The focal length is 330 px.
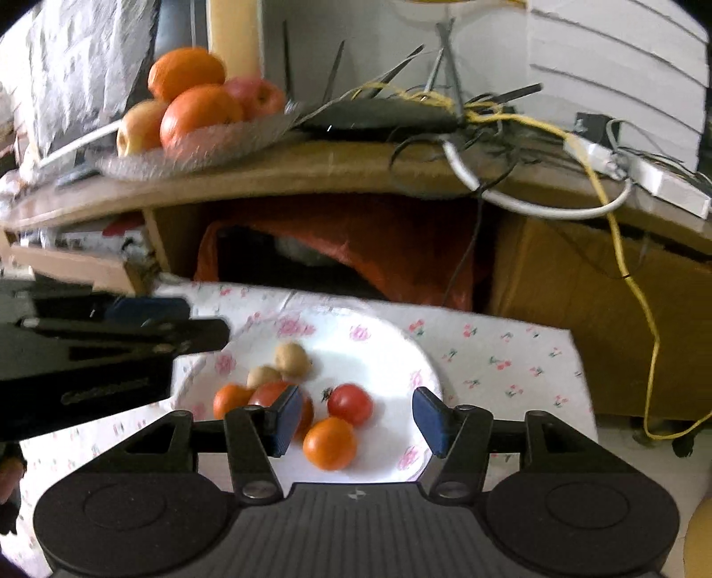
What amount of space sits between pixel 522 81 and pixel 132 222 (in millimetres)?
659

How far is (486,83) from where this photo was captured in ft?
1.43

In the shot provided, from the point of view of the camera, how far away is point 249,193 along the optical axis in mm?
271

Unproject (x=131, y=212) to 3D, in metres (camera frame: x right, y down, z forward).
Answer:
(-0.344, -0.152, 0.396)

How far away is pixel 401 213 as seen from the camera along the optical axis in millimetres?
383

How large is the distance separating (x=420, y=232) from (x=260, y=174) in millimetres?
218

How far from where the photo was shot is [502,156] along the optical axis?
25.7 cm

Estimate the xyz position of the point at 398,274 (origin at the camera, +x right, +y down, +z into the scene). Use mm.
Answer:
(44, -42, 365)

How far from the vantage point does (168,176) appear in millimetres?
279

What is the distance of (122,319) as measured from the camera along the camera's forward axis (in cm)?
14.3

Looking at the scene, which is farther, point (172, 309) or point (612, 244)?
point (612, 244)

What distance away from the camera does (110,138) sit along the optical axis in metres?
0.61

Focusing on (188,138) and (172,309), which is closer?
(172,309)

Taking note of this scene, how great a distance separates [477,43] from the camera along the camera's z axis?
0.39m

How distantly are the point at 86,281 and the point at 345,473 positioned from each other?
0.47 m

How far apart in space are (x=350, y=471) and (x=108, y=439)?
212 mm

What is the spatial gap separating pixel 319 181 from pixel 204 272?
21.9 centimetres

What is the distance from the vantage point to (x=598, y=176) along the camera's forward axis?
0.901 feet

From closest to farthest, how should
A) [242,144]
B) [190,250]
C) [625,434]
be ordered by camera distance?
[242,144]
[190,250]
[625,434]

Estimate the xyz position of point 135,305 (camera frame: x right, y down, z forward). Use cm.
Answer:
(-12.1, -0.4, 14.9)

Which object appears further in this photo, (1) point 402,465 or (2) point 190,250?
(2) point 190,250

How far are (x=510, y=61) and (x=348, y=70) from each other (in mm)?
298

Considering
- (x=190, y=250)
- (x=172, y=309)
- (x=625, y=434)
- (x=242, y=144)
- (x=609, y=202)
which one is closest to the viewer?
(x=172, y=309)
